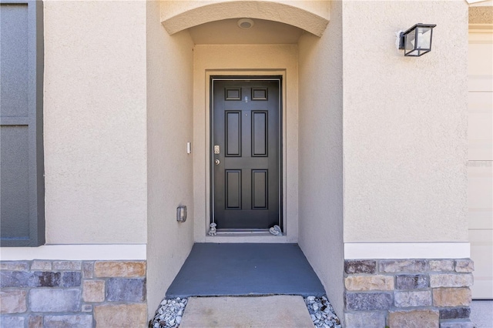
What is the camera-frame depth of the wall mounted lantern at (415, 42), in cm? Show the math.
Edge pixels: (399, 39), (432, 39)
Physical size across the view ≈ 21.6 cm
Size in the image = 432 − 399 = 33 px
Focal length ≈ 280 px
Depth = focal length × physical size / size in the image = 280 × 21.6 / 33 = 183.3 cm
